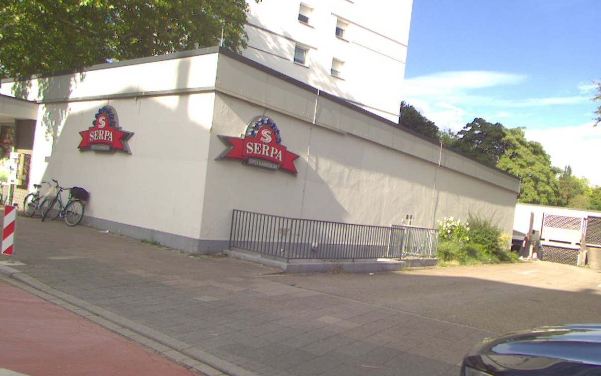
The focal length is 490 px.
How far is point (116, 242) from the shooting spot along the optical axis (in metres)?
12.0

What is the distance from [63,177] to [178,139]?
5699 mm

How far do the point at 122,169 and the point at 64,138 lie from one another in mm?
3548

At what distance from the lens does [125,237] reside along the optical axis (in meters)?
12.9

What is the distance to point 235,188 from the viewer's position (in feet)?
38.7

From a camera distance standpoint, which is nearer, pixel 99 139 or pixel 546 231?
pixel 99 139

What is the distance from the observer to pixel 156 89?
12.6 meters

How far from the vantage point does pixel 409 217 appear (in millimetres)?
18143

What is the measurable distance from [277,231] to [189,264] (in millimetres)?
3339

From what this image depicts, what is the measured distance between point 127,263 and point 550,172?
63.0m

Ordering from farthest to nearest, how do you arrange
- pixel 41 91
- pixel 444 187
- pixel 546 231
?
pixel 546 231
pixel 444 187
pixel 41 91

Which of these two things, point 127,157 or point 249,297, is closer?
point 249,297

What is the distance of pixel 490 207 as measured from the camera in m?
24.5

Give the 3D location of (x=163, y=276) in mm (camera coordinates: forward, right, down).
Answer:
(8588, -2329, 1475)

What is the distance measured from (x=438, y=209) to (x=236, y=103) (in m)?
11.3

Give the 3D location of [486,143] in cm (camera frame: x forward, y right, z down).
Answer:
(6455, 2499, -575)

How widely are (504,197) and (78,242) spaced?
71.6 feet

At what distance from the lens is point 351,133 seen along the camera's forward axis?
49.2 ft

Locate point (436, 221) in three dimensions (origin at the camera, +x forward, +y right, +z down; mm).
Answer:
(19953, 5676, 1353)

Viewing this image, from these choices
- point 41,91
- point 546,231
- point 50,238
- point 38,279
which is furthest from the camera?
point 546,231

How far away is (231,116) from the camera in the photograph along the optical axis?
455 inches

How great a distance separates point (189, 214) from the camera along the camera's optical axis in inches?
452

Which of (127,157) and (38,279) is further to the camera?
(127,157)
